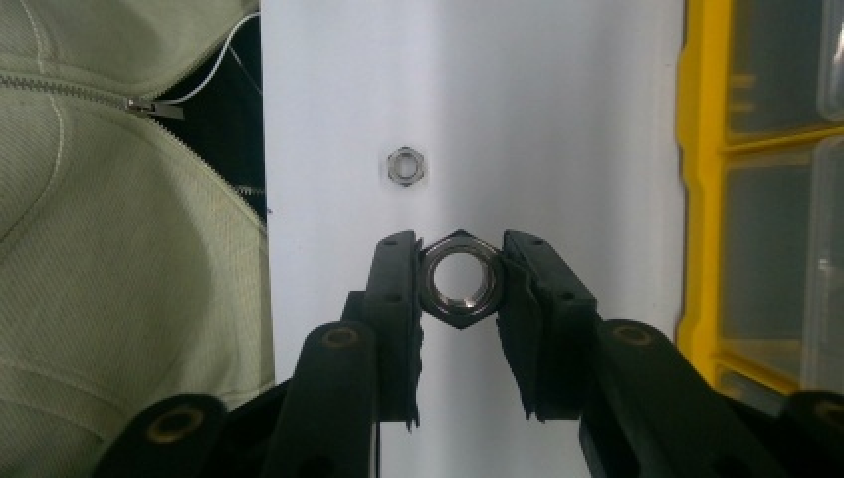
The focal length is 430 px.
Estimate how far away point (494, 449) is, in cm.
28.0
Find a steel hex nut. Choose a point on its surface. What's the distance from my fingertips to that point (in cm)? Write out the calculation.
Where the fingertips would meet: pixel (455, 264), depth: about 11.2 cm
Steel hex nut: pixel (405, 162), depth: about 26.2 cm
Forward = object depth - fingertip depth = 26.2 - 11.2 = 15.0 cm
Right of the fingertips: about -1.9 cm
Down from the fingertips: about -5.3 cm
Total distance = sqrt(forward^2 + right^2 + down^2) = sqrt(15.0^2 + (-1.9)^2 + (-5.3)^2) = 16.0 cm
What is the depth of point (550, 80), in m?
0.264
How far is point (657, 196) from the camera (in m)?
0.273
